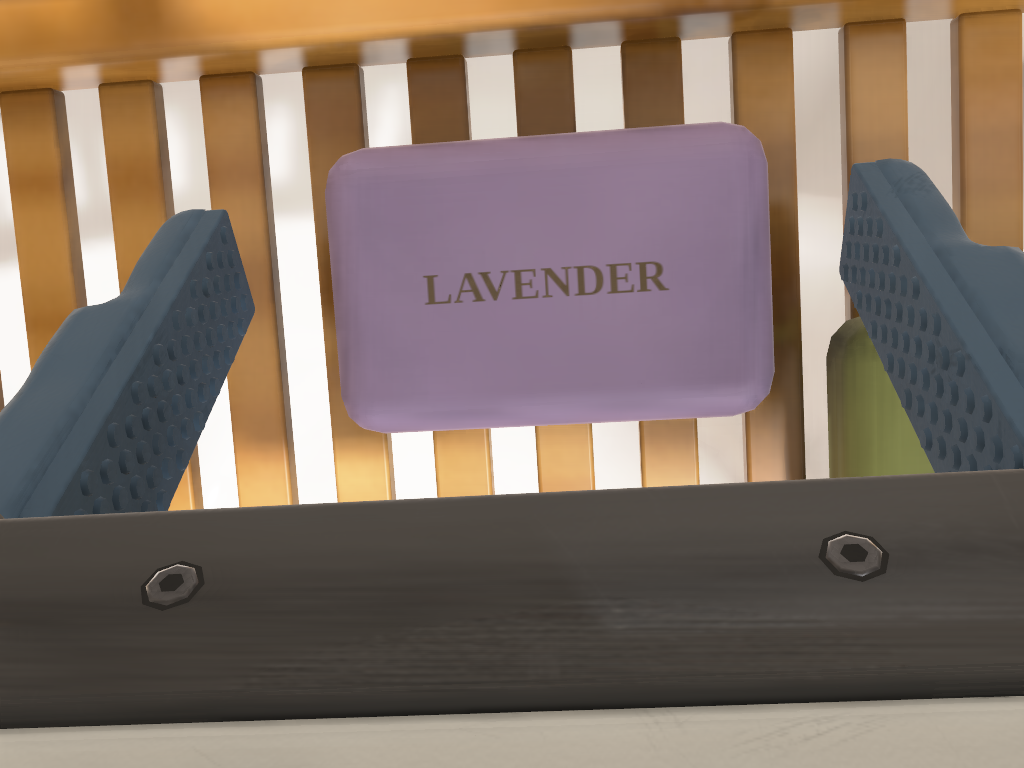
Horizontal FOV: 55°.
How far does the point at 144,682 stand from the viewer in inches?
2.65

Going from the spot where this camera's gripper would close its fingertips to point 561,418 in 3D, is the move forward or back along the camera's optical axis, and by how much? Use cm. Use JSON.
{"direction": "forward", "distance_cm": 2.0}

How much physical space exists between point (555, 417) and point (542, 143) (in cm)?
5.0

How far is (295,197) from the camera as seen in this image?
0.477m

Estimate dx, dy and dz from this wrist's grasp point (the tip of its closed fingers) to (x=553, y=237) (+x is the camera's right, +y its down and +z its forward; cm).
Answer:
(0.3, -0.2, 1.3)

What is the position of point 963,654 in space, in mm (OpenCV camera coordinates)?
(29, 17, 63)

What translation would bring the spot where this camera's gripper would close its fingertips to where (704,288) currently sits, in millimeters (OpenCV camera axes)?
(30, 7, 12)

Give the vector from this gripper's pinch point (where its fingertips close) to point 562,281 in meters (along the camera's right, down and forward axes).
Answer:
(0.005, 0.005, 0.014)

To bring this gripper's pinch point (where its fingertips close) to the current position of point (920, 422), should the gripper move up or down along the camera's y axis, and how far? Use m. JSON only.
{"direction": "down", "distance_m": 0.029}

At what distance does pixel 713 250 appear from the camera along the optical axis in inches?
6.81

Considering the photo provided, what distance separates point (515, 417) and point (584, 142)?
0.051 metres

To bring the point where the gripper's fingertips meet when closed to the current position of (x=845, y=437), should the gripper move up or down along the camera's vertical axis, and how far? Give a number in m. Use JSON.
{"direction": "down", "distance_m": 0.034}

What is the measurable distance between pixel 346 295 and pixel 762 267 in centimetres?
7.5

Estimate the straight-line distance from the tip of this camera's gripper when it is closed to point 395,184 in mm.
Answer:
31

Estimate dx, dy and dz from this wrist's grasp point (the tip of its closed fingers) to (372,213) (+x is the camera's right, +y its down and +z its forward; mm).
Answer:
(-29, -7, 15)

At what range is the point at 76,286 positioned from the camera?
212 mm

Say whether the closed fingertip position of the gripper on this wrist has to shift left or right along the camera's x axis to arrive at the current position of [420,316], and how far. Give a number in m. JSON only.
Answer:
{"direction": "left", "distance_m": 0.021}

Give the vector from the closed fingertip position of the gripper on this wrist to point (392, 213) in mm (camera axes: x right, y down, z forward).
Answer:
(-26, -7, 14)

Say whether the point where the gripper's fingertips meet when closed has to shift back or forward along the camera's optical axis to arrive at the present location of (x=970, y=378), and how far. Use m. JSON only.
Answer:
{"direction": "back", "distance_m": 0.052}

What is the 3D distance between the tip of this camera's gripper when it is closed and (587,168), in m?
0.020
